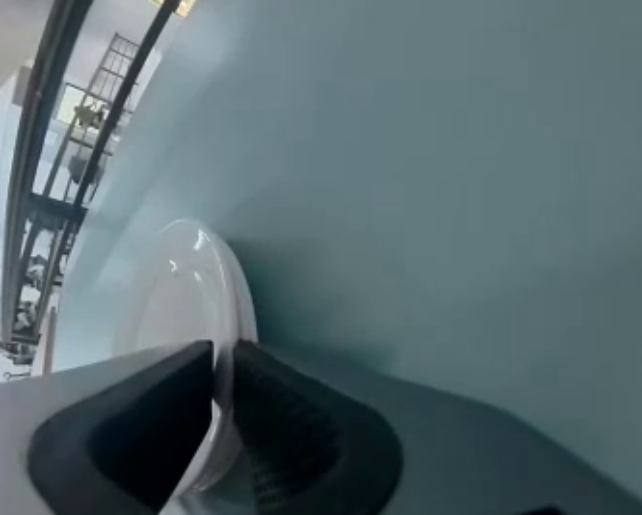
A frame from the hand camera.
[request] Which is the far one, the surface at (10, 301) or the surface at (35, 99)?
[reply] the surface at (10, 301)
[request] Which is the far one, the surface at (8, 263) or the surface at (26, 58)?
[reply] the surface at (26, 58)
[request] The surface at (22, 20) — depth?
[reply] 2.337 m
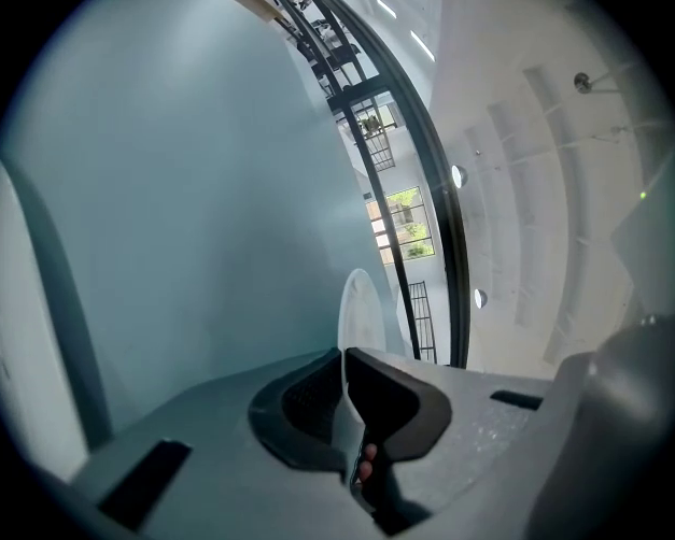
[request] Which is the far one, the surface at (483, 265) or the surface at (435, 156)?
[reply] the surface at (483, 265)
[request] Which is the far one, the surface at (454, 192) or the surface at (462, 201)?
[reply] the surface at (462, 201)
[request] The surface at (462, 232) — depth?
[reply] 0.460 m
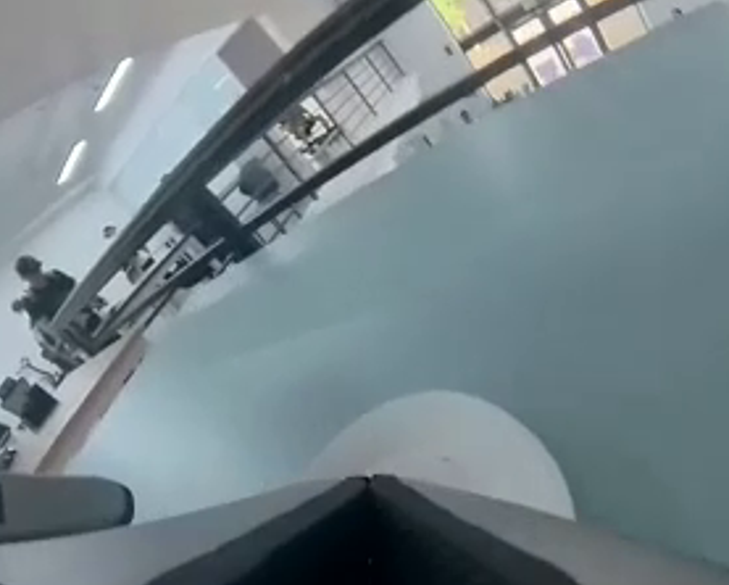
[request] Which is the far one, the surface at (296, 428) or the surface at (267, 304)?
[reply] the surface at (267, 304)
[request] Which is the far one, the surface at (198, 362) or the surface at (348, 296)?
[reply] the surface at (198, 362)
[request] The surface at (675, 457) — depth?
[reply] 0.140 m
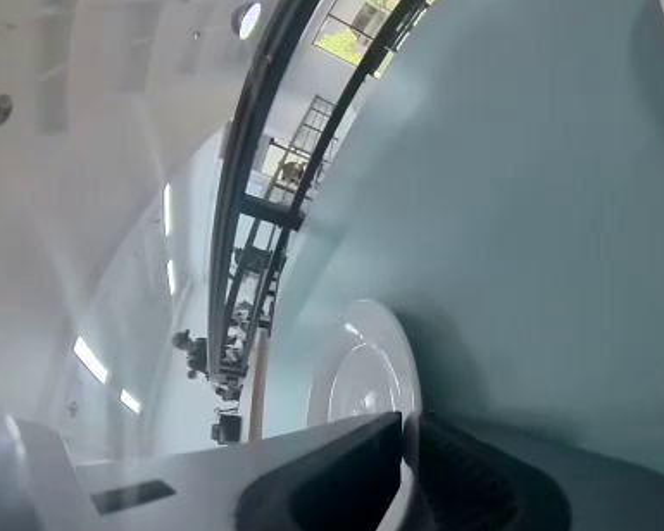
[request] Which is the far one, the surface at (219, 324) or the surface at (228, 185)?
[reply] the surface at (219, 324)
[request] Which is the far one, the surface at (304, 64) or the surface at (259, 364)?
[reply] the surface at (304, 64)
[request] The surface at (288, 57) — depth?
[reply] 0.549 m
